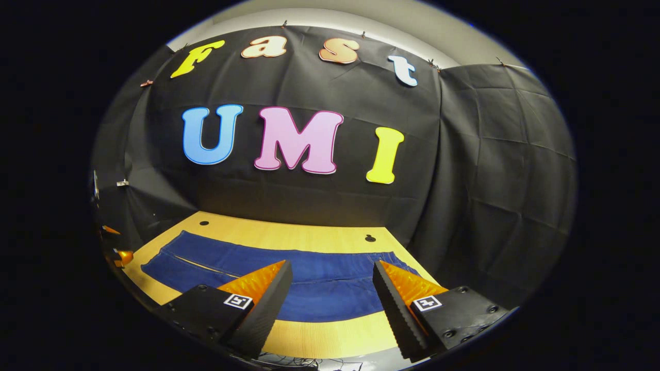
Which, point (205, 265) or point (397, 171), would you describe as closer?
point (205, 265)

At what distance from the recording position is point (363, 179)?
0.784 m

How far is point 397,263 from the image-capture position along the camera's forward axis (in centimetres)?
56.9

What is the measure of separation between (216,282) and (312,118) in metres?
0.772

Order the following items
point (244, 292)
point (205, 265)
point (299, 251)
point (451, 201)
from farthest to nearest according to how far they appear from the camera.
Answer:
point (451, 201) > point (299, 251) > point (205, 265) > point (244, 292)

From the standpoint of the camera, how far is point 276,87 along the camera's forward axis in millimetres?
576

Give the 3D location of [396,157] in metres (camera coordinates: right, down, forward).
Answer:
(0.340, -0.188, 0.791)

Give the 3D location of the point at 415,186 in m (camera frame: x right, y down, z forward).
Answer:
(0.491, -0.022, 0.872)

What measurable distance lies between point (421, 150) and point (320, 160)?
578 mm

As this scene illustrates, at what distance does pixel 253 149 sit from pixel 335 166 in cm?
37.6

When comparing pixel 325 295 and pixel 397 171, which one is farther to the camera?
pixel 397 171

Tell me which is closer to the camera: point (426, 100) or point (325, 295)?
point (325, 295)

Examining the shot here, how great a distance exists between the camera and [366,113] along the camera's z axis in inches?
27.11

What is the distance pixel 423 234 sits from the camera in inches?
36.93

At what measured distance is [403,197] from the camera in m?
0.875

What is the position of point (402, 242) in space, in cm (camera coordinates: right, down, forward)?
(49.7, 41.8, 101.0)

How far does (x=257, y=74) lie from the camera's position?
0.529 metres

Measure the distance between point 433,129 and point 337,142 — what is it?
627 millimetres

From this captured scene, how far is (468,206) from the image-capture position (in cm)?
68.1

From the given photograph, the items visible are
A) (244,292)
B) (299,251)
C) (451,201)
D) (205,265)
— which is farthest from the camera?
(451,201)

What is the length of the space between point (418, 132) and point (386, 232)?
67.0cm

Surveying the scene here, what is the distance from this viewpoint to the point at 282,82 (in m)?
0.573

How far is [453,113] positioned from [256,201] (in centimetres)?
127.4
